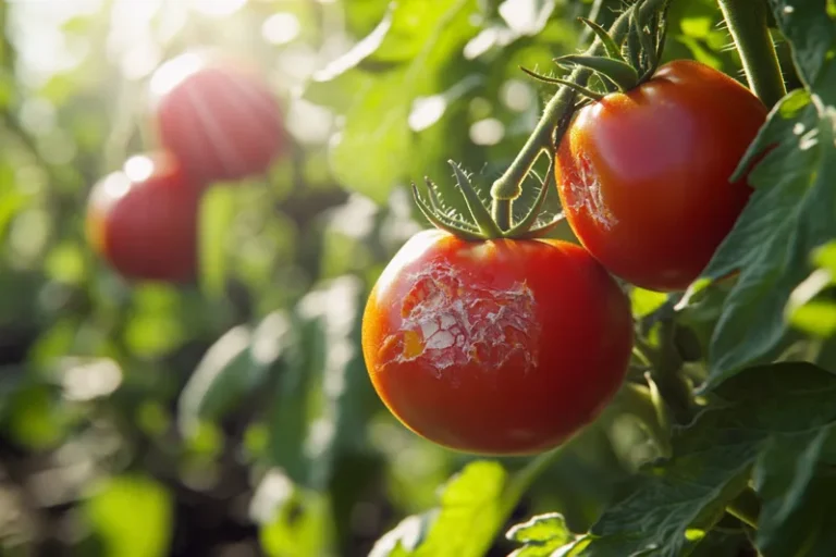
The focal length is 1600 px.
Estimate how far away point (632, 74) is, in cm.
39.0
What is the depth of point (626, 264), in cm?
38.8
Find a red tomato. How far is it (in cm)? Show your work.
Location: (495, 341)
Edge pixels: (363, 334), (630, 349)
Apparent span = √((630 − 363)² + (349 − 334)²) = 267 px
True span ≈ 6.8 cm
Distance from the camera = focal length × true span ÷ apparent span = 1600 × 6.8 ÷ 267 = 40.7 cm
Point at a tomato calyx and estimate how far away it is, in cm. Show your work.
Location: (482, 212)
Edge pixels: (416, 203), (563, 219)
Apparent span = √((563 − 416)² + (219 − 203)²) = 148 px
True span ≈ 3.8 cm
Distance from the camera = focal length × true span ÷ apparent span = 1600 × 3.8 ÷ 148 = 41.1 cm
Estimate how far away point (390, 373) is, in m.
0.409
